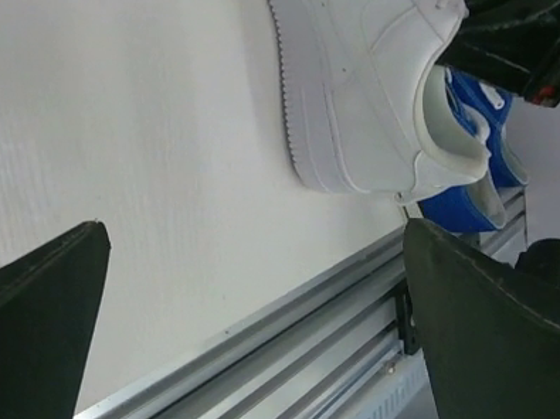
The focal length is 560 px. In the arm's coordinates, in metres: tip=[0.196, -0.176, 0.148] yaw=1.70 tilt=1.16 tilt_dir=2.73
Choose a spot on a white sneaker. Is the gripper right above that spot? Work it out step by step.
White sneaker: pixel (366, 4)
Spot straight below the gripper: (16, 214)
Gap right in the picture: about 0.166 m
Gap up in the picture: about 0.115 m
Picture right, in the arm's axes = (cos(yaw), sin(yaw)) = (cos(1.70), sin(1.70)) = (-0.129, 0.992)
Picture up, in the arm's axes = (-sin(yaw), cos(yaw)) = (-0.992, -0.129)
Move = gap right * picture right + gap up * picture up = 0.166 * (-0.129, 0.992) + 0.115 * (-0.992, -0.129) = (-0.135, 0.150) m
Goal = tip + move = (0.196, -0.176) + (-0.135, 0.150) = (0.061, -0.026) m
Distance to move = sqrt((-0.135)^2 + 0.150^2) = 0.202 m
Lined up (within 0.02 m)? 0.202 >= 0.02, so no
